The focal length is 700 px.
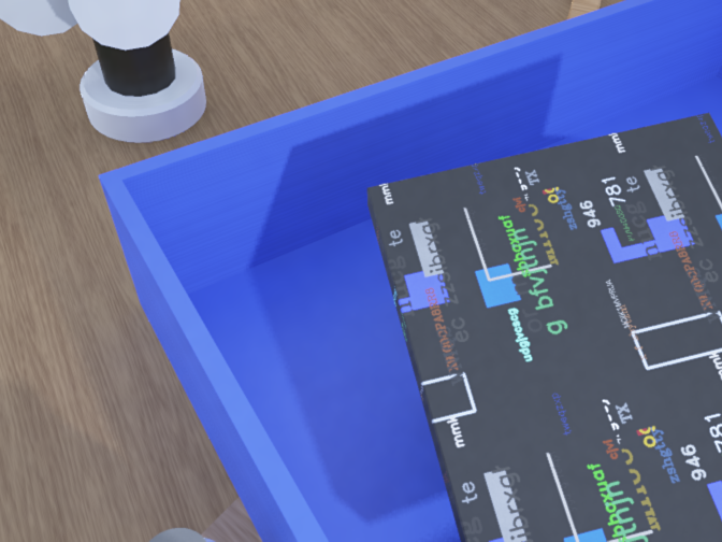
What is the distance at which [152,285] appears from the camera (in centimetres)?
37.9

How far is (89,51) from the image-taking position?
69.8 cm

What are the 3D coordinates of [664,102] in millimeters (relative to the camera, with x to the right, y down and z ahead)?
(288, -160, 669)

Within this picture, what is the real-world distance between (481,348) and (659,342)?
0.281 feet

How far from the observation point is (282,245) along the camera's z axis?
1.699 ft

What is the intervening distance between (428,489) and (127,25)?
0.40 metres

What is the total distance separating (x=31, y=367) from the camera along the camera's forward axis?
1.504 ft

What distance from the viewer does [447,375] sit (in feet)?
1.10

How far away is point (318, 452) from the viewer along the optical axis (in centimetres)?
42.3

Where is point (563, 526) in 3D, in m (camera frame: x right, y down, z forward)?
(0.089, 0.112, 0.309)

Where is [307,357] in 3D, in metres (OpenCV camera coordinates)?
(-0.035, 0.057, 0.467)

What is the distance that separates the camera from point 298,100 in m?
0.66

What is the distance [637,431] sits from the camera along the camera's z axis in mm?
324

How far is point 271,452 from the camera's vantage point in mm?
296

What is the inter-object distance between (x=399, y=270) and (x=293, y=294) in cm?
15.9

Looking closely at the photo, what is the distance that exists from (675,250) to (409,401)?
0.599 ft
